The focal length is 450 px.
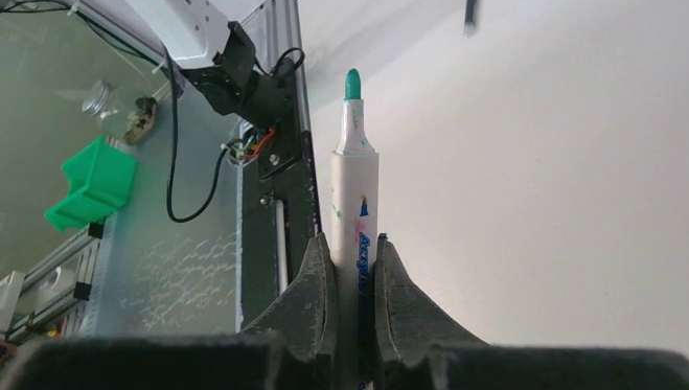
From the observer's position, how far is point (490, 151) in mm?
397

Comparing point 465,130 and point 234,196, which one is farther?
point 234,196

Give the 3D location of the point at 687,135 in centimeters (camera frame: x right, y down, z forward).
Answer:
(23.9, -4.2, 30.1)

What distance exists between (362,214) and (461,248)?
288 mm

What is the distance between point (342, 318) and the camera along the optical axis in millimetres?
85

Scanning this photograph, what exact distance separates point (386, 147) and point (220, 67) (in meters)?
0.206

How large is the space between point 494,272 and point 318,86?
371 millimetres

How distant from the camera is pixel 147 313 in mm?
643

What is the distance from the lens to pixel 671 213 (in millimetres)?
288

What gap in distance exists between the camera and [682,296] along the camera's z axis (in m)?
0.267

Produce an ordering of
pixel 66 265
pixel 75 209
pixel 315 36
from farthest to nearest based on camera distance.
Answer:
pixel 66 265, pixel 75 209, pixel 315 36

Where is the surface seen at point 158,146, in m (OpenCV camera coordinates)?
(-0.348, -0.090, 0.857)

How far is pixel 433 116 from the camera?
0.459 m

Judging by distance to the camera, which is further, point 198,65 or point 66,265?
point 66,265

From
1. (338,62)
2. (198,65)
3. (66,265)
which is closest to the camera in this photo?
(198,65)

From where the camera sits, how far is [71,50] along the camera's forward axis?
1.397 metres

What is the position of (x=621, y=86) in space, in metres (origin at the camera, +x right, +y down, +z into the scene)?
(0.219, -0.086, 0.345)

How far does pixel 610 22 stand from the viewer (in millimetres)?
374

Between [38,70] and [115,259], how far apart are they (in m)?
0.982

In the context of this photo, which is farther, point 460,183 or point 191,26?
point 191,26

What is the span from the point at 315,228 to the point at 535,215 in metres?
0.238

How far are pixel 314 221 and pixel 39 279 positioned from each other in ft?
2.460

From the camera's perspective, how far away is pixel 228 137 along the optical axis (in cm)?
70.2
